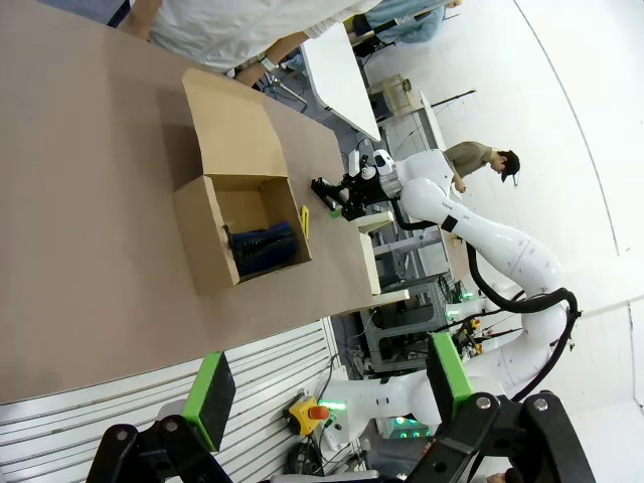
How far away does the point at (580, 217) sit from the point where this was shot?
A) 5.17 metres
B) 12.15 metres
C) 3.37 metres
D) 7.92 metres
C) 3.37 metres
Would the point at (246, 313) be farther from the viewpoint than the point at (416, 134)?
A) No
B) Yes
A) No
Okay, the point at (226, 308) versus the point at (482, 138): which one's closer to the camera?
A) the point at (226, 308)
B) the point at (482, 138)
A) the point at (226, 308)
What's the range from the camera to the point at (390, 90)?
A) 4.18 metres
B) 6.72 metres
A) 4.18 metres
